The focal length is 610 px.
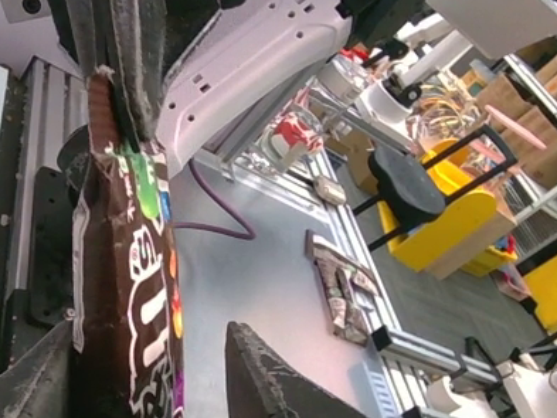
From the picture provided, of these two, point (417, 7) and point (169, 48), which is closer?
point (169, 48)

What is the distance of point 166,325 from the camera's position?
0.401 feet

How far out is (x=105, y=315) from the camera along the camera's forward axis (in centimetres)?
11.0

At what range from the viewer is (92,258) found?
110 millimetres

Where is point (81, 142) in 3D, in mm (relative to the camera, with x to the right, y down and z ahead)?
(-159, -55, 478)

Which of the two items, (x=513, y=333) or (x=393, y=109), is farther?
(x=513, y=333)

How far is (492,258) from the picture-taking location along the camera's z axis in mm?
3916

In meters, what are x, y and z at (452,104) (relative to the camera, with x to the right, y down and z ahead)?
(0.980, -0.599, 3.859)

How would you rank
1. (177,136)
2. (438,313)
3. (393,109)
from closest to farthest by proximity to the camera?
(177,136) → (393,109) → (438,313)

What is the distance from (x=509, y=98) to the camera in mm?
4470

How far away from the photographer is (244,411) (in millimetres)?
104

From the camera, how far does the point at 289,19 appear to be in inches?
19.89

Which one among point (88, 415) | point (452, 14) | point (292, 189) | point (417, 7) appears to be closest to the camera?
point (88, 415)

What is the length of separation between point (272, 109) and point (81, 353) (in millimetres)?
772

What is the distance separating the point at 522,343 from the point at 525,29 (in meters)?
3.002

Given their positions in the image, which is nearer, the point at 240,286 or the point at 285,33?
the point at 285,33

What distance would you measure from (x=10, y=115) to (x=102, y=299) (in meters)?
0.620

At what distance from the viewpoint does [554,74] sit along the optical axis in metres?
4.518

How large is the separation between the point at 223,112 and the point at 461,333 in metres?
3.014

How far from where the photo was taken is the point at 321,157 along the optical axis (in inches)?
47.17

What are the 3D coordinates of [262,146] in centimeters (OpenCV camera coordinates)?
(-3.1, -10.2, 103.5)

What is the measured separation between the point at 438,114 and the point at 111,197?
3714mm

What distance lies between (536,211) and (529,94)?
781 mm
